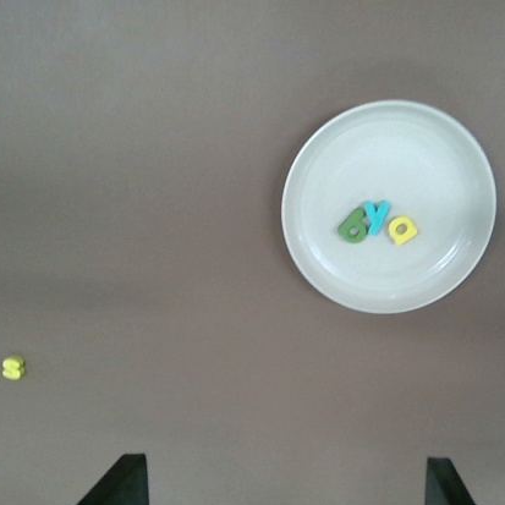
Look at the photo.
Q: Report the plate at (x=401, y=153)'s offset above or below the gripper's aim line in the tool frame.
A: Up by 15.8 cm.
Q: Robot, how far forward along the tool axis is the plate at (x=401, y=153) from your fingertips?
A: 29.4 cm.
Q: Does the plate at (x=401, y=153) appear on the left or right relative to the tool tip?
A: Right.
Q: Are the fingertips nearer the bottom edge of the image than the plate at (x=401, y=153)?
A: Yes.
